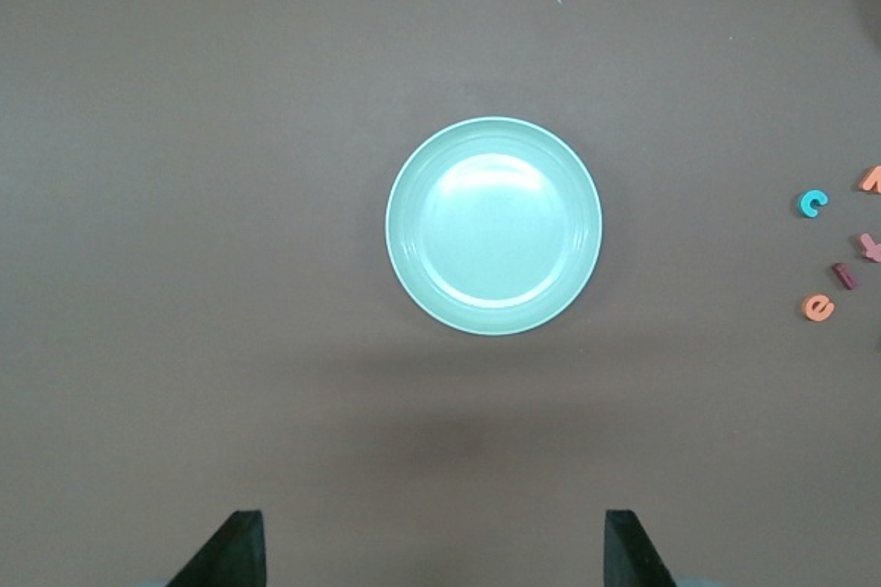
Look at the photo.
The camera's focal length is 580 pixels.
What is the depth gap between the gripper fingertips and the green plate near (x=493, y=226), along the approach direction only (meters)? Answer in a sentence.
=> The along-axis distance from the fingertips to the green plate near (x=493, y=226) works out to 0.389 meters.
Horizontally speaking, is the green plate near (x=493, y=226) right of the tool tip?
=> yep
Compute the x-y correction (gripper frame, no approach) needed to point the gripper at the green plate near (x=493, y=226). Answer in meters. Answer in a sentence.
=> The sideways and vertical offset from the gripper's axis to the green plate near (x=493, y=226) is 0.030 meters right and 0.102 meters up.
